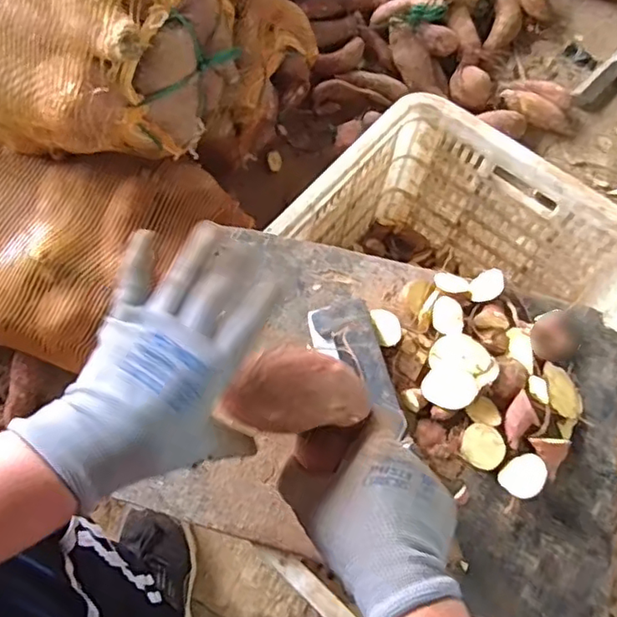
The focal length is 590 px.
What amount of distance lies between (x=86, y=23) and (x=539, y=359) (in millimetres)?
543

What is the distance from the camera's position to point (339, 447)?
0.406 metres

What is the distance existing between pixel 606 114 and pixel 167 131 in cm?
80.4

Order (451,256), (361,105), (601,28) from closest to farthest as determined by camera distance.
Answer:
(451,256)
(361,105)
(601,28)

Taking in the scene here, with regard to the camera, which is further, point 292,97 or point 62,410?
point 292,97

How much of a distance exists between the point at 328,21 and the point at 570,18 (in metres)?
0.485

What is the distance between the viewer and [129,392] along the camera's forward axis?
32.4cm

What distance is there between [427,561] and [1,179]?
615 mm

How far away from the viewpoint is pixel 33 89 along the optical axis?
1.867 ft

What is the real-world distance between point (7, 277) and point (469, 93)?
2.634 feet

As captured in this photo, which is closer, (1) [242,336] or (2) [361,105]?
(1) [242,336]

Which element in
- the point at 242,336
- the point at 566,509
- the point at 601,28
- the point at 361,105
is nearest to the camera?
the point at 242,336

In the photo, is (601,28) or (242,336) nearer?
(242,336)

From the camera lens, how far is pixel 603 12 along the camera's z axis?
1.153 meters

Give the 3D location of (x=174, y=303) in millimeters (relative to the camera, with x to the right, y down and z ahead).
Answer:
(-82, -4, 347)

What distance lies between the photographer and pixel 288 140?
1.014 meters

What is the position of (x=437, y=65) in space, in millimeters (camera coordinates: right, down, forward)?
(228, -440, 1064)

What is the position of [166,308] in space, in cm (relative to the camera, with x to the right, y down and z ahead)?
(-8.6, 0.0, 34.4)

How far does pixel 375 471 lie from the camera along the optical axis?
1.223ft

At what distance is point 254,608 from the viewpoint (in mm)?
757

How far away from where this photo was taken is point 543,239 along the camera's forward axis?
0.778 metres

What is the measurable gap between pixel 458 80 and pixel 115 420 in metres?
0.933

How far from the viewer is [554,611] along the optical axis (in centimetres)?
51.3
